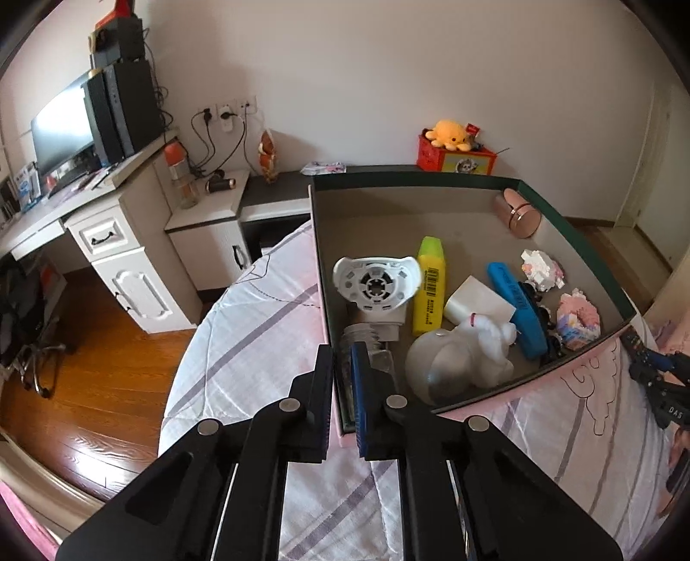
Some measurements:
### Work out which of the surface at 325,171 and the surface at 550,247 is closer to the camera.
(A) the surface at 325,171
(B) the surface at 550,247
B

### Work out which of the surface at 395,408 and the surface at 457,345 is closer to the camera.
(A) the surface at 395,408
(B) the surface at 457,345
A

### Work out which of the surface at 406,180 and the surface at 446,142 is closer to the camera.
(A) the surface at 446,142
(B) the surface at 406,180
B

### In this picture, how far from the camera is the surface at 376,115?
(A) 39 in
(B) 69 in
A

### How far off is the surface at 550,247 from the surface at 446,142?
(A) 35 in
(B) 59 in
A

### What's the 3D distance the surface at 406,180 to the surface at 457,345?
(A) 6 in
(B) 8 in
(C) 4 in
B

